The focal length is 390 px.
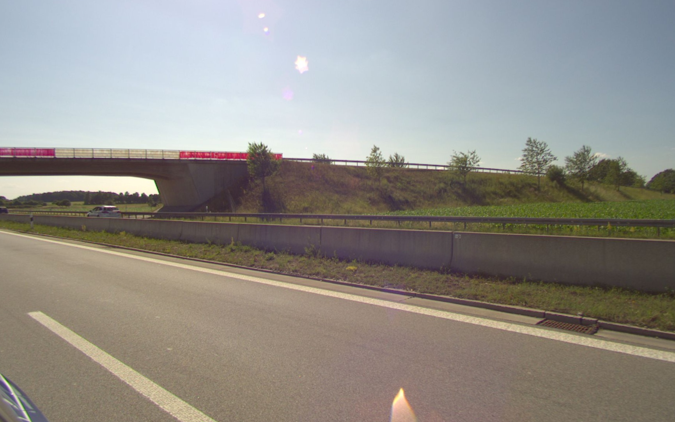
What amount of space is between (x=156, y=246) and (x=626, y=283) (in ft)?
43.3

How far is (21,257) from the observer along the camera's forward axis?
11680mm

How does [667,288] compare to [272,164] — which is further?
[272,164]

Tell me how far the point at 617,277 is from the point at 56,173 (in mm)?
56074

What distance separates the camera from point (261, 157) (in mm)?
46641

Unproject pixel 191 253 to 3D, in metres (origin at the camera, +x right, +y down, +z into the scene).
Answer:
(-4.55, 1.29, 11.98)

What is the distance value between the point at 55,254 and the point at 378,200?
42790mm

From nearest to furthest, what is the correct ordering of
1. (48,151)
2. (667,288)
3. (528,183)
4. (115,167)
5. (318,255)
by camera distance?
(667,288)
(318,255)
(48,151)
(115,167)
(528,183)

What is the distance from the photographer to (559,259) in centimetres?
671

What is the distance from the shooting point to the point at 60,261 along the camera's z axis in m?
10.7

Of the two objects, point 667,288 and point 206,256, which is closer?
point 667,288

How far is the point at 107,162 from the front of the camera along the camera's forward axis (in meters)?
45.8

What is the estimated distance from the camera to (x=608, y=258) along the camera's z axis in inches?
248

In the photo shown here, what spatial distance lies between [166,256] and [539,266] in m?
10.3

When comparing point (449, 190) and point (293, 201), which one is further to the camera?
point (449, 190)

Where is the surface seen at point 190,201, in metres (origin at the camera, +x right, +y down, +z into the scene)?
(-19.96, -1.27, 51.97)

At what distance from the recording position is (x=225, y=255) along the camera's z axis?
11127 mm

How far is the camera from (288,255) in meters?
10.3

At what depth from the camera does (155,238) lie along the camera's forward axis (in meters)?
15.3

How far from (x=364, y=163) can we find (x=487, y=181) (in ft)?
75.6

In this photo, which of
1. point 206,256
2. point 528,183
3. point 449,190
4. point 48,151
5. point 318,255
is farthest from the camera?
point 528,183

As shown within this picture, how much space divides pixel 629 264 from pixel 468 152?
60.7 meters

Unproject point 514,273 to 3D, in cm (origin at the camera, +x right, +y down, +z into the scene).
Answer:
(310, 106, 699)
